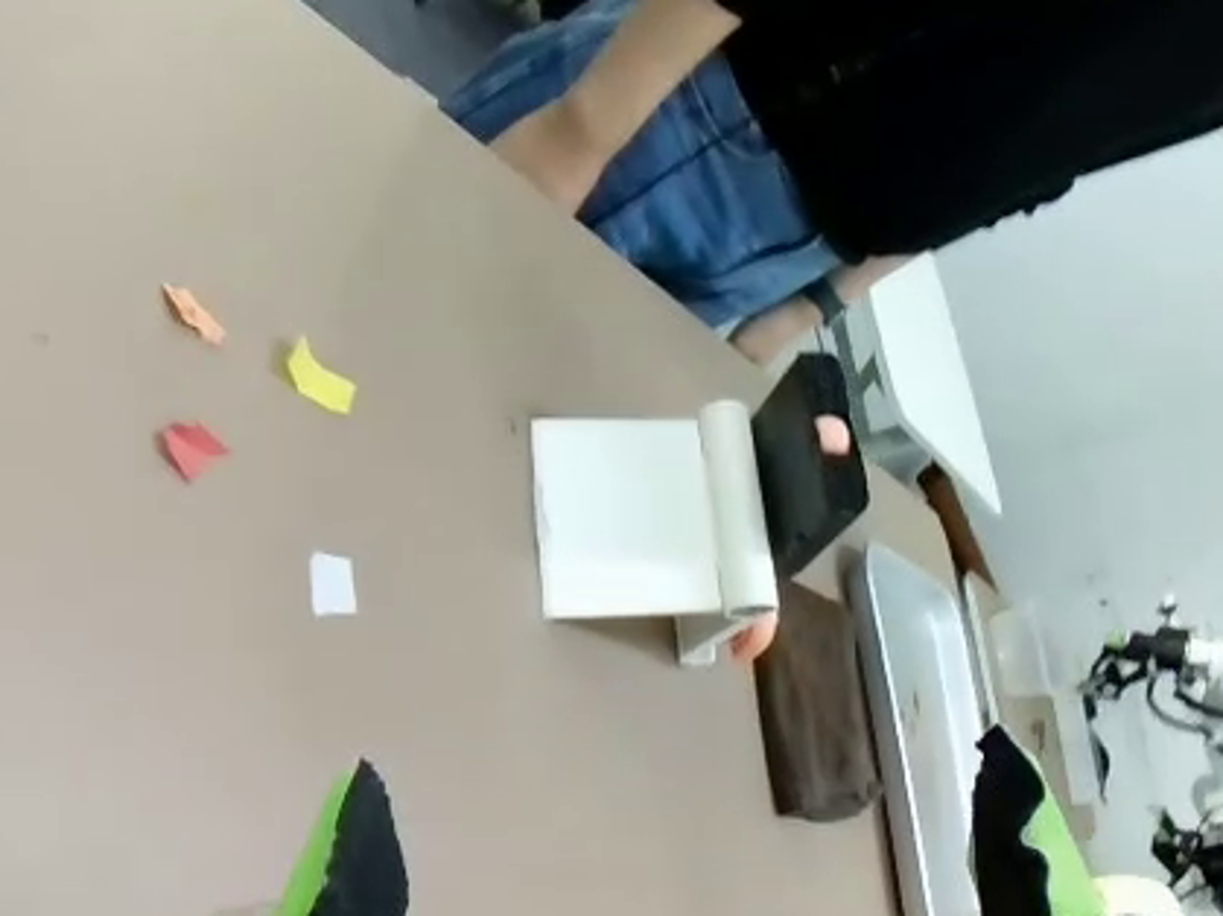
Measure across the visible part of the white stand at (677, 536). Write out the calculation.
True size ≈ 10.9 cm
Edges: (537, 551), (764, 527)
Apparent size = √((764 − 537)² + (551 − 527)²) = 228 px
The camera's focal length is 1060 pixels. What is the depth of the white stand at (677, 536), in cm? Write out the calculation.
Depth = focal length × true size / apparent size = 1060 × 10.9 / 228 = 50.7 cm
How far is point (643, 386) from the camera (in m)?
0.655
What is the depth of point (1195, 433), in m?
3.712
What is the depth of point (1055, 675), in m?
2.351
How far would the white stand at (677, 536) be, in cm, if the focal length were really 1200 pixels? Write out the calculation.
Depth = focal length × true size / apparent size = 1200 × 10.9 / 228 = 57.4 cm
